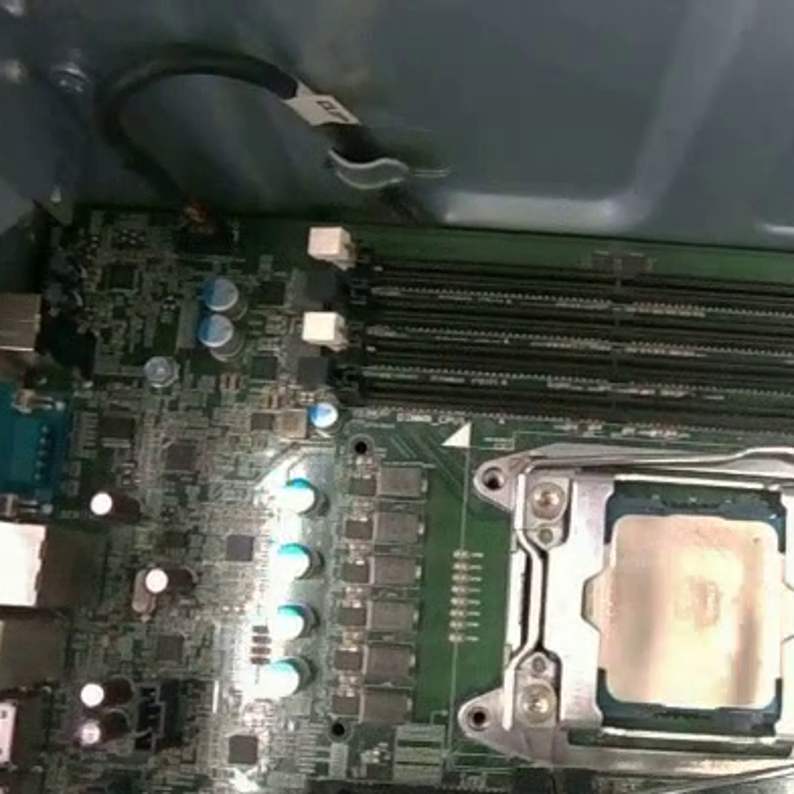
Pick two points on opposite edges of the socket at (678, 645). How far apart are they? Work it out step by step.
Real size ≈ 7.6 cm
Edges: (677, 778), (681, 450)
Apparent size = sqrt((681 - 677)^2 + (778 - 450)^2) = 328 px
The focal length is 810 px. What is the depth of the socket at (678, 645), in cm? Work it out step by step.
Distance = focal length * real size / apparent size = 810 * 7.6 / 328 = 18.8 cm
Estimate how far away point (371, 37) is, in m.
0.14
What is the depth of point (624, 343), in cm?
19.7
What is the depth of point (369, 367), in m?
0.19
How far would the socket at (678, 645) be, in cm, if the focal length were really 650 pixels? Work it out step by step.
Distance = focal length * real size / apparent size = 650 * 7.6 / 328 = 15.1 cm
